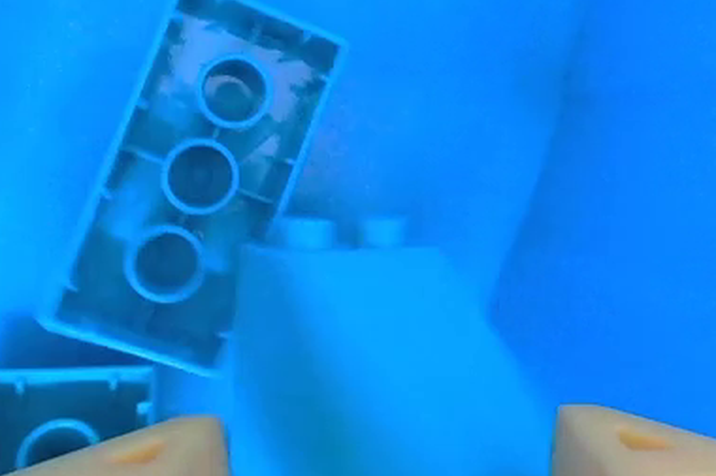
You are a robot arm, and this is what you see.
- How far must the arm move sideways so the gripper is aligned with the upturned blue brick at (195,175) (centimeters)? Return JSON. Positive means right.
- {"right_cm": -3.6}
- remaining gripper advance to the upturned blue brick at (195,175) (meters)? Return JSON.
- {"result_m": 0.057}
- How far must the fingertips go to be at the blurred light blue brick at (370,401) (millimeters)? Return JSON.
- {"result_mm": 6}
